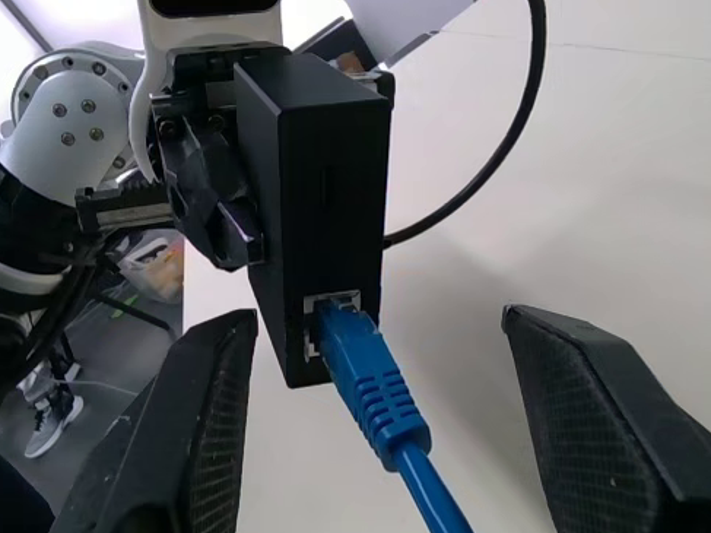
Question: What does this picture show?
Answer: A robot arm's gripper holds a black box with a blue network cable at its port, above a pale surface, with two dark gripper fingers in the foreground.

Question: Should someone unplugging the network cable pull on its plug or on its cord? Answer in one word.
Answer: Plug

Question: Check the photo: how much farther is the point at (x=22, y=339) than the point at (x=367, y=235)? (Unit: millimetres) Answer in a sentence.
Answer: The depth of the point at (x=22, y=339) exceeds that of the point at (x=367, y=235) by 152 mm.

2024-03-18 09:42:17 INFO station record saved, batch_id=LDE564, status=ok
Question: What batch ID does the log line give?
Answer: LDE564

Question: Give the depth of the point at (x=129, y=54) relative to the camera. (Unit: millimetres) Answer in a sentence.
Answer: The point at (x=129, y=54) lies at roughly 220 mm from the camera.

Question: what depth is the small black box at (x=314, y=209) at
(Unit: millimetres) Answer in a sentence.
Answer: The estimated depth of the small black box at (x=314, y=209) from the camera is 107 mm.

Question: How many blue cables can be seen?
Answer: One blue cable

